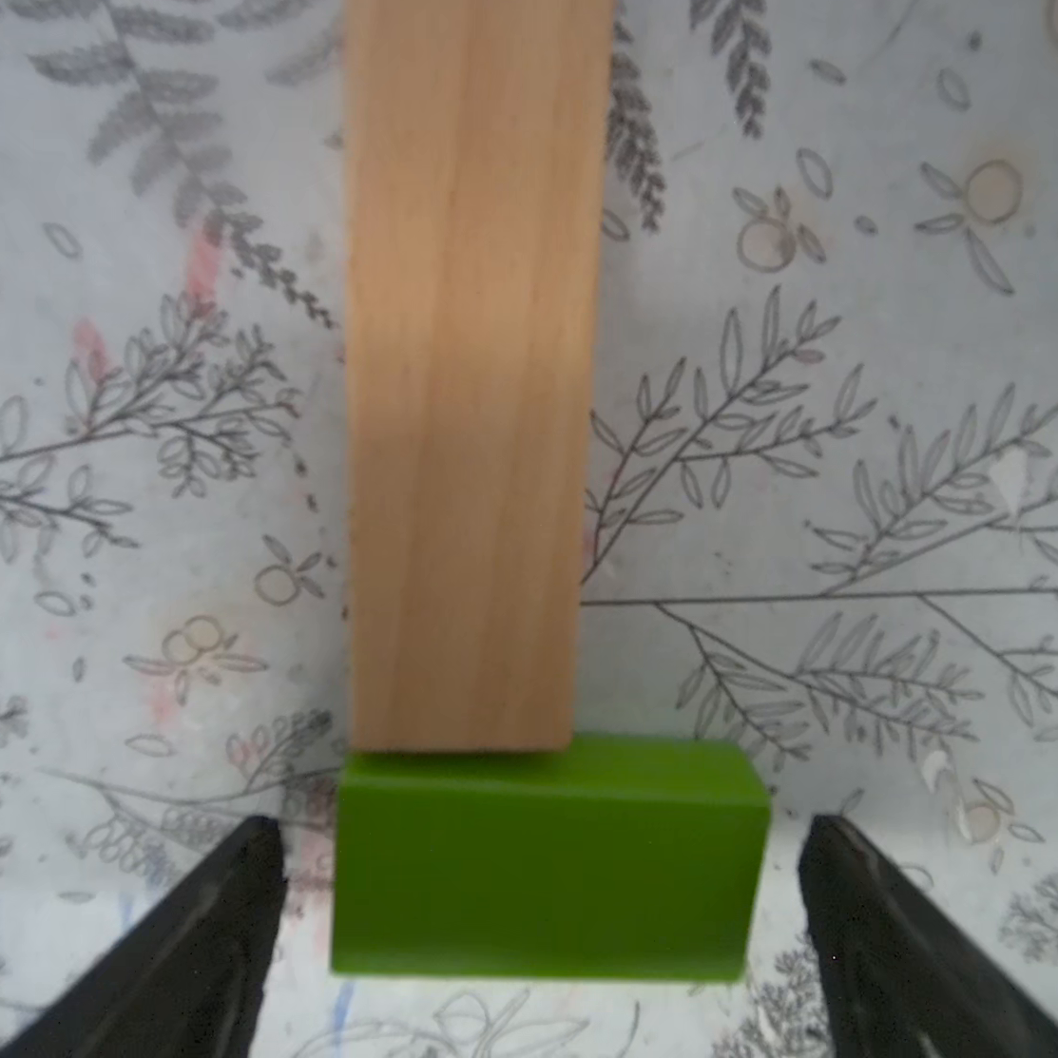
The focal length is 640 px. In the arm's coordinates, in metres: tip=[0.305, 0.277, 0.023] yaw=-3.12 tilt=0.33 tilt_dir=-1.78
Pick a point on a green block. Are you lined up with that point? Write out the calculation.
Green block: pixel (581, 861)
Spot straight below the gripper: (547, 852)
Error right in the picture ~ 0.004 m
Error up in the picture ~ 0.003 m
Picture right, in the arm's axes = (cos(yaw), sin(yaw)) = (cos(-3.12), sin(-3.12)) = (-1.000, -0.022)
Picture up, in the arm's axes = (-sin(yaw), cos(yaw)) = (0.022, -1.000)
Move = error right * picture right + error up * picture up = 0.004 * (-1.000, -0.022) + 0.003 * (0.022, -1.000) = (-0.004, -0.003) m
Goal = tip + move = (0.305, 0.277) + (-0.004, -0.003) = (0.301, 0.274) m
Distance to move = sqrt((-0.004)**2 + (-0.003)**2) = 0.005 m
Lined up (within 0.02 m)? 0.005 < 0.02, so yes
